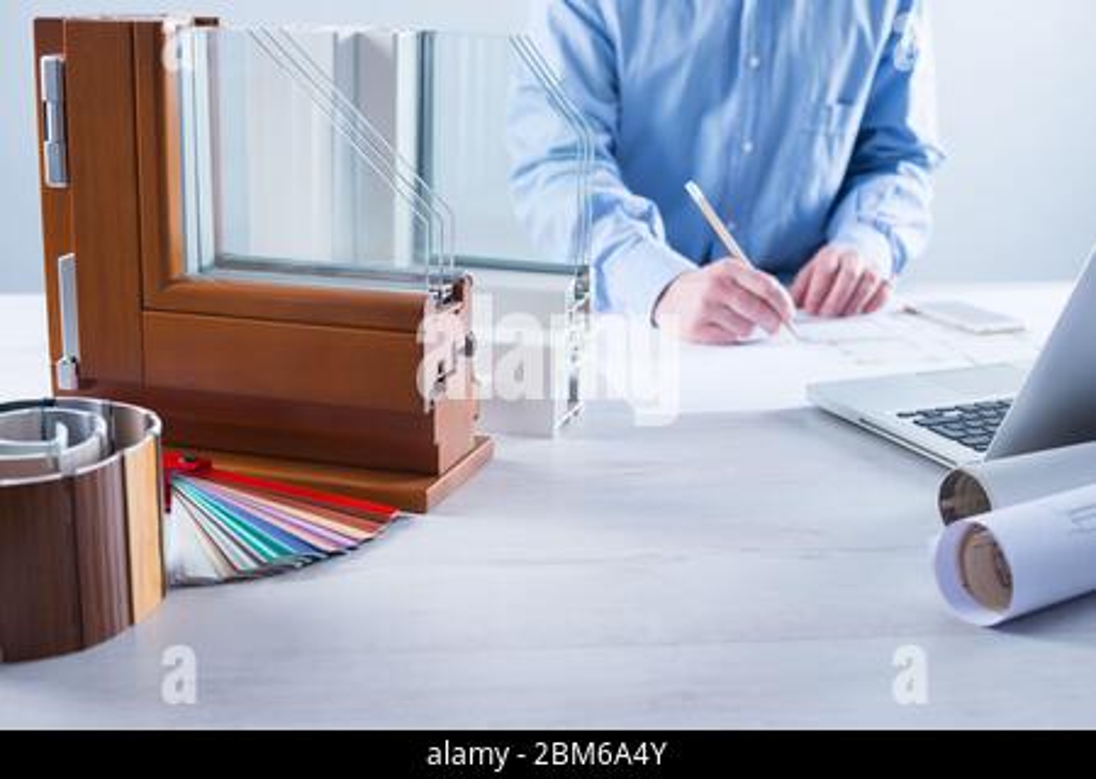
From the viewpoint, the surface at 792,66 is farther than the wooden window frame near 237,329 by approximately 0.74 m.
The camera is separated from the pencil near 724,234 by 1.70 m.
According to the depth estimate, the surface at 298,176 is 1.38 m from the camera.
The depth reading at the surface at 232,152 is 1.39 m.
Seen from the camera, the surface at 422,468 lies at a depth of 1.36 m.
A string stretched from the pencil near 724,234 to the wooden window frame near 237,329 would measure 0.48 m.
